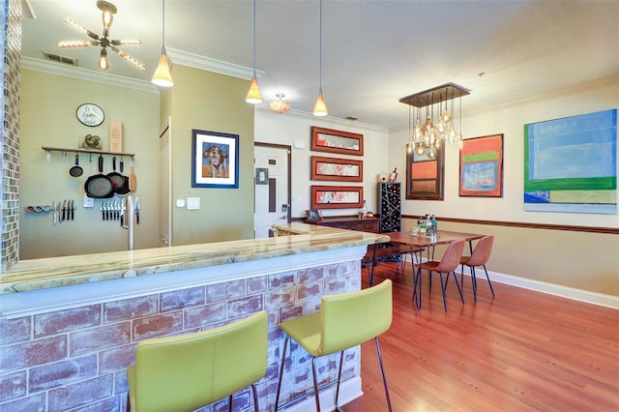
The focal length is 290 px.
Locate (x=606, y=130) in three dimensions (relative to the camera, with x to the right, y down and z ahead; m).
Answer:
(3.51, -0.90, 3.39)

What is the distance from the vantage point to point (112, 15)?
2246mm

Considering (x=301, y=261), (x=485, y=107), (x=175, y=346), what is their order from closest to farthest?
(x=175, y=346) → (x=301, y=261) → (x=485, y=107)

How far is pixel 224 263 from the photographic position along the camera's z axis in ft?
4.18

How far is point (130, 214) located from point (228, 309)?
2.64 feet

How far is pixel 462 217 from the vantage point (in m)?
4.87

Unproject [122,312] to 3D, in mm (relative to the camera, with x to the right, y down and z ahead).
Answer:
(-757, 432, 1161)

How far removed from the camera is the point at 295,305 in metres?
1.65

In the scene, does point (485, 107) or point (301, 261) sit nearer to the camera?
point (301, 261)

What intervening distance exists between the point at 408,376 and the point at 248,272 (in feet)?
5.07

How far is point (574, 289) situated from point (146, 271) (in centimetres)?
482

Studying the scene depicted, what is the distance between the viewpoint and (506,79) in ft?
11.3

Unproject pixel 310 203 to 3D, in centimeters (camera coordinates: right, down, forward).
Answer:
(3, -4, 502)

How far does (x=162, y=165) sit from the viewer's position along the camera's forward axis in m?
3.64

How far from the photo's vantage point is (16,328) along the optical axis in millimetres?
994

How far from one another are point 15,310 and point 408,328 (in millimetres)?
2876

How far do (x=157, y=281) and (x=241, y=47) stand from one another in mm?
2443

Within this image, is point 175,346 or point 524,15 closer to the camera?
point 175,346

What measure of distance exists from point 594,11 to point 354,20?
71.9 inches

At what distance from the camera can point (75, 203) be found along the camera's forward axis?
3340mm

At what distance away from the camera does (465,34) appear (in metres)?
2.52

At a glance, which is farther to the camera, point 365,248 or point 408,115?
point 408,115

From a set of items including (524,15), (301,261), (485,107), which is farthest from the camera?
(485,107)
